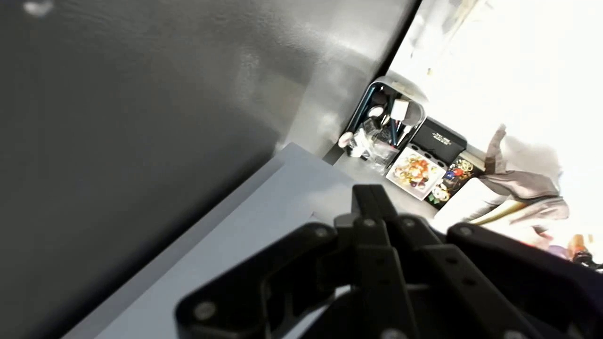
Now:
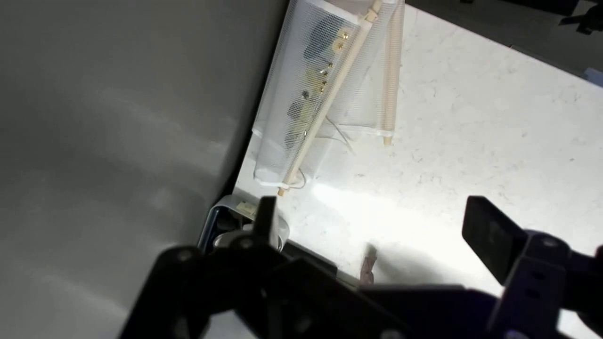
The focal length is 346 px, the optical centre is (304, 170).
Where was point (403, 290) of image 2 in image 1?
on the gripper
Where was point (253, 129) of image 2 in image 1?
[415, 16]
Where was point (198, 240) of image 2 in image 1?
[354, 110]
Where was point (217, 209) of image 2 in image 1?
[374, 86]
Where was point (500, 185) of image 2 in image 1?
out of view
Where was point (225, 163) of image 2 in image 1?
[387, 46]
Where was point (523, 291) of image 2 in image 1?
on the gripper
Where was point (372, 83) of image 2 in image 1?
out of view
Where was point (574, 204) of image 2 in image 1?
out of view
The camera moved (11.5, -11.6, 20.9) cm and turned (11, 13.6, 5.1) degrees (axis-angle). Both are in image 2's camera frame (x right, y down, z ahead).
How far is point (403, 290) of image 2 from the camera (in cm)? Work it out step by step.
Match in image 1: it moves with the camera, so can't triangulate
Estimated depth: about 9.6 cm
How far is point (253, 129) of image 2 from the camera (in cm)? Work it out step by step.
Match in image 1: (415, 16)
Lens distortion: small
With the camera's turn undone = (415, 16) rotated by (-11, -13.6, -5.1) degrees = (315, 90)
Shift in x = 315 - 253 = 62 px
Pixels from centre = 315 - 304 = 11 px
Depth = (focal length * move right - pixels from centre * move ahead) / shift = (346 * 11.5 - 11 * 20.9) / 62 = (3979 - 229.9) / 62 = 3749.1 / 62 = 60.5 cm
